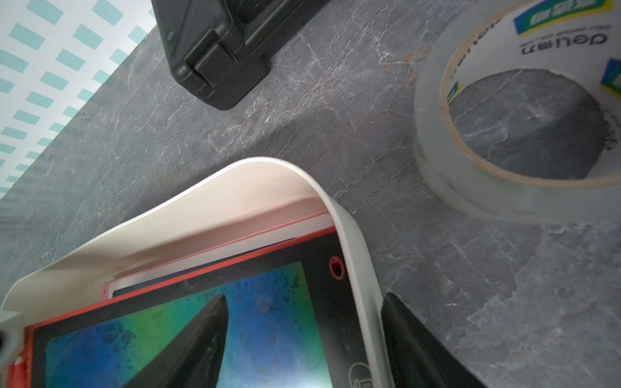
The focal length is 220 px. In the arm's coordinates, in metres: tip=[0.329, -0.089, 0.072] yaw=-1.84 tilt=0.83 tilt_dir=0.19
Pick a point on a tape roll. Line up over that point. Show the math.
Tape roll: pixel (561, 37)
Going straight down, the gripper lands at: (325, 302)
Gap right in the picture ≈ 0.121 m
Gap up in the picture ≈ 0.122 m
Picture right, in the arm's axes = (cos(yaw), sin(yaw)) = (cos(-1.84), sin(-1.84)) = (-0.266, -0.964)
Picture up, in the arm's axes = (-sin(yaw), cos(yaw)) = (0.964, -0.266)
Move = gap right × picture right + gap up × picture up = 0.121 × (-0.266, -0.964) + 0.122 × (0.964, -0.266) = (0.085, -0.149) m
Target = tip + move = (0.329, -0.089) + (0.085, -0.149) = (0.414, -0.238) m
Distance to move = √(0.085² + (-0.149)²) = 0.172 m
Lined up before the move (within 0.02 m)? 0.172 ≥ 0.02, so no
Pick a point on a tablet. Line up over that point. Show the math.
Tablet: pixel (294, 336)
Going straight down, the gripper lands at: (325, 302)
Gap right in the picture ≈ -0.019 m
Gap up in the picture ≈ -0.018 m
Picture right, in the arm's axes = (cos(yaw), sin(yaw)) = (cos(-1.84), sin(-1.84)) = (-0.266, -0.964)
Picture up, in the arm's axes = (-sin(yaw), cos(yaw)) = (0.964, -0.266)
Move = gap right × picture right + gap up × picture up = -0.019 × (-0.266, -0.964) + (-0.018) × (0.964, -0.266) = (-0.012, 0.023) m
Target = tip + move = (0.329, -0.089) + (-0.012, 0.023) = (0.317, -0.066) m
Distance to move = √((-0.012)² + 0.023²) = 0.026 m
Lined up before the move (within 0.02 m)? 0.026 ≥ 0.02, so no
